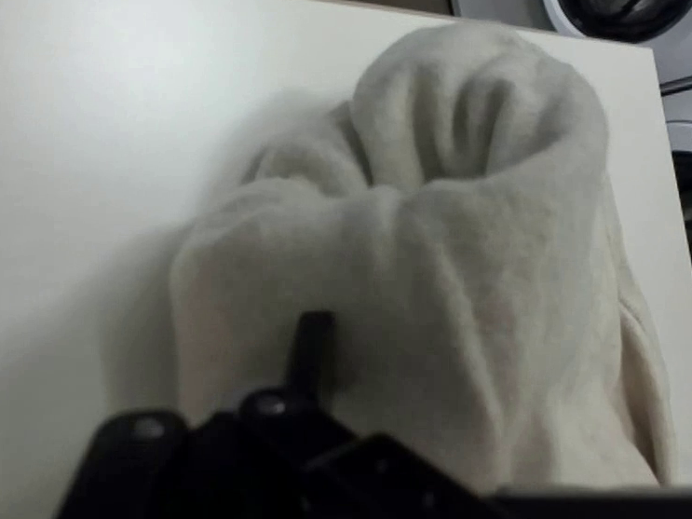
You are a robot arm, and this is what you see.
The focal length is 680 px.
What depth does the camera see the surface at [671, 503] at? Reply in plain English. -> The surface at [671, 503] sits 9.2 centimeters from the camera.
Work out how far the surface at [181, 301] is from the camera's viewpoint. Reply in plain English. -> In this image, the depth of the surface at [181, 301] is roughly 18.1 centimeters.
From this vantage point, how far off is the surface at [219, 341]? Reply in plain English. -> From the lens, the surface at [219, 341] is about 17.9 centimeters away.
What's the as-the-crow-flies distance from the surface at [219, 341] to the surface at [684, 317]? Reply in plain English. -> The surface at [684, 317] lies at a distance from the surface at [219, 341] of about 54.8 centimeters.
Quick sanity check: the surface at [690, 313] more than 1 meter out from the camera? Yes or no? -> No
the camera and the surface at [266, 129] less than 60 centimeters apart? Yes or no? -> Yes
